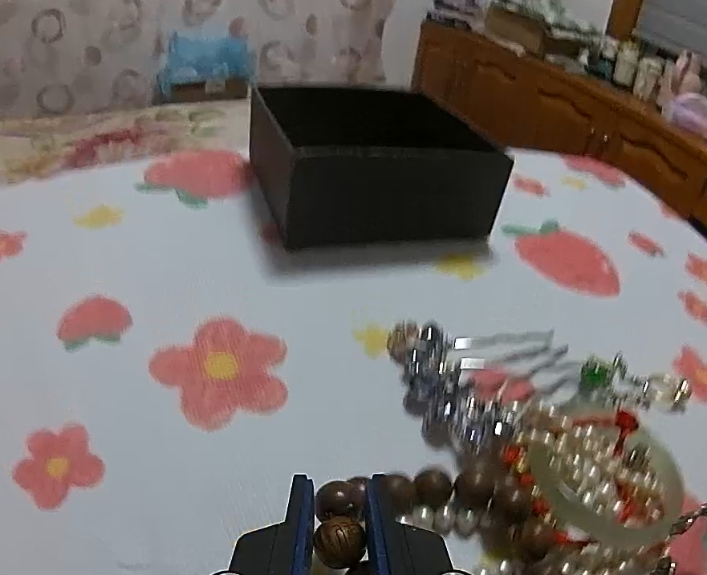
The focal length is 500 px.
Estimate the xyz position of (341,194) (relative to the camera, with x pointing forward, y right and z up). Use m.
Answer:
(0.246, -0.006, 0.047)

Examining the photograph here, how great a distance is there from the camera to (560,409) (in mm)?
183

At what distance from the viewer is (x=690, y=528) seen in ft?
0.505

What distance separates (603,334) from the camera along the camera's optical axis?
245mm

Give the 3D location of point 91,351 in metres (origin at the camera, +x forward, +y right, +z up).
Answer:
(0.187, -0.111, -0.024)

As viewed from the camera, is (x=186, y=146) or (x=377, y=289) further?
(x=186, y=146)

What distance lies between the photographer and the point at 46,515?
127 millimetres

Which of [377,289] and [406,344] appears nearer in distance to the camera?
[406,344]

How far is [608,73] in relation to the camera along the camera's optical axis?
1.593 meters

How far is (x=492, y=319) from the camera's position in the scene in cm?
24.0

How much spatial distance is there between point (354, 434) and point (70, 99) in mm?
2090

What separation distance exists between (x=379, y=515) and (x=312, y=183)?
0.566 feet

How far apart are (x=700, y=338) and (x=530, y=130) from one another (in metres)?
1.574

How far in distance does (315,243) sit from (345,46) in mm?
2060

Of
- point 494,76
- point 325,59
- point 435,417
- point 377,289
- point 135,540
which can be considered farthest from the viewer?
point 325,59

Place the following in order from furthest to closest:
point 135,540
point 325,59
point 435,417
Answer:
point 325,59 → point 435,417 → point 135,540

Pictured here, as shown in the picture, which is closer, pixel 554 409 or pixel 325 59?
pixel 554 409

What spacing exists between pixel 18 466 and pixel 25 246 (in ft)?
0.499

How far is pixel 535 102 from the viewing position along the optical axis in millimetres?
1606

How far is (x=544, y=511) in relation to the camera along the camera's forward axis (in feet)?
0.471

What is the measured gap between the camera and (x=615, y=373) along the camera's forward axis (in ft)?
0.730

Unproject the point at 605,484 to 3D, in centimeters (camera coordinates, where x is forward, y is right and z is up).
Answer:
(15.4, 9.4, -6.9)

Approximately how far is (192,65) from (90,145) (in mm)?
920
